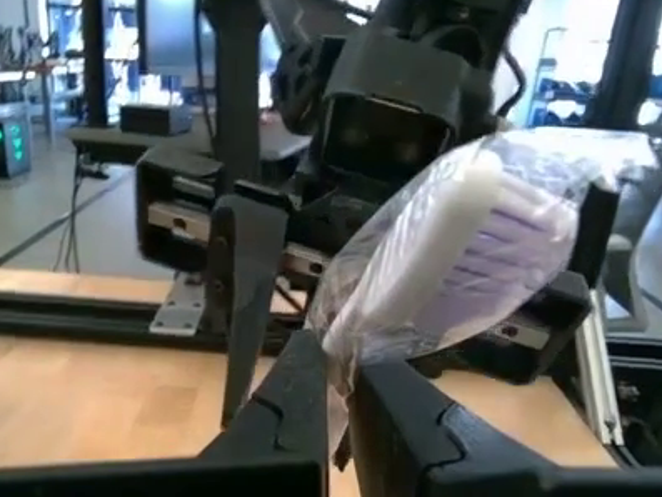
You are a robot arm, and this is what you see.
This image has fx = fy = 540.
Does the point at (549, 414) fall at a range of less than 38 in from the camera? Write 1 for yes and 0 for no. 1
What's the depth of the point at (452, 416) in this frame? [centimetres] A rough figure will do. 7 cm
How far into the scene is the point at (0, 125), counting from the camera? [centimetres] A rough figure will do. 421 cm
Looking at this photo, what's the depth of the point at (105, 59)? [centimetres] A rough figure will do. 105 cm
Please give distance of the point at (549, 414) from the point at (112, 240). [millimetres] 3047 mm
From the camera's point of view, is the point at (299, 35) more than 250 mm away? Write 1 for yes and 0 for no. 1
